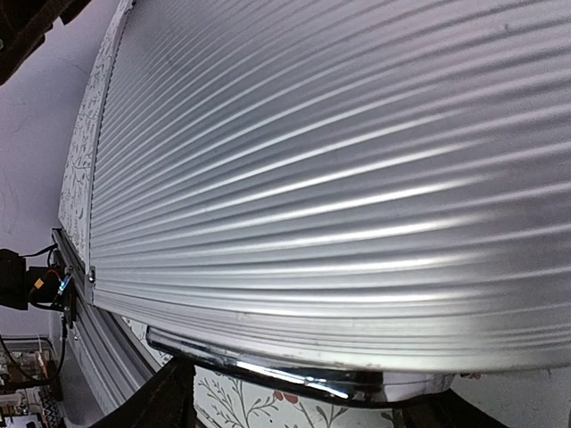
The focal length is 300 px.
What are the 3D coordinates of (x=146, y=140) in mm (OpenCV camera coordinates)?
(-49, -25, 96)

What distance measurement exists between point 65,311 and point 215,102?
493mm

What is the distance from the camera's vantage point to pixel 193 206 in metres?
0.07

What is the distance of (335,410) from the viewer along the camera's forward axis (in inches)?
4.14

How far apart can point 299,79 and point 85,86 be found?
2.401 feet

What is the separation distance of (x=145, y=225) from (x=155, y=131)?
3.1cm

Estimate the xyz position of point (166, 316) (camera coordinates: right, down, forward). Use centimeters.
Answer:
(-3.3, 2.9, 7.6)

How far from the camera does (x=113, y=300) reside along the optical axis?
10.0 centimetres

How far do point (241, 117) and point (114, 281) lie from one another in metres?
0.08

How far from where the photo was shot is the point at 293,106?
56 mm

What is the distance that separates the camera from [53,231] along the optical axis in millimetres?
551

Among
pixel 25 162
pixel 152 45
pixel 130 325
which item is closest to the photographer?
pixel 152 45

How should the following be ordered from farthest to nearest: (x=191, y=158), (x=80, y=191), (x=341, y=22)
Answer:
(x=80, y=191)
(x=191, y=158)
(x=341, y=22)

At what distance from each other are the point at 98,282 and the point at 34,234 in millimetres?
644

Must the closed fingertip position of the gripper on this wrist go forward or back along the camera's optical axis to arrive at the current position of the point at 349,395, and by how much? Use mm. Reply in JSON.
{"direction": "back", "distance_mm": 44}

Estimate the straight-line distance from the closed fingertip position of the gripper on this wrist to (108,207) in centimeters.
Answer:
9.6

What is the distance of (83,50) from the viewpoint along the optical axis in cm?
52.2

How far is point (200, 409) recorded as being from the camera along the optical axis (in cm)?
15.8

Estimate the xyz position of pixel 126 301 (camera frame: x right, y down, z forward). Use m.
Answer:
(-0.056, 0.031, 0.093)

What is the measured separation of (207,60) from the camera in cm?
7.9

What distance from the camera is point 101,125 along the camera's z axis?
13.9 centimetres

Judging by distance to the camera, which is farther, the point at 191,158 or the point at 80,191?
the point at 80,191

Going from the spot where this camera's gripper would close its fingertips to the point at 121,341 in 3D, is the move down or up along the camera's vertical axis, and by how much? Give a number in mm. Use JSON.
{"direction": "down", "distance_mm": 70}

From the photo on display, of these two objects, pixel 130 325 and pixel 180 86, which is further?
pixel 130 325

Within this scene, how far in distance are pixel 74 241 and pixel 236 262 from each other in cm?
45.2

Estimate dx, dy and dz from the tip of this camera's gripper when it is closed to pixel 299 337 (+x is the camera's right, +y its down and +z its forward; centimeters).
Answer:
(0.1, -3.1, -4.4)
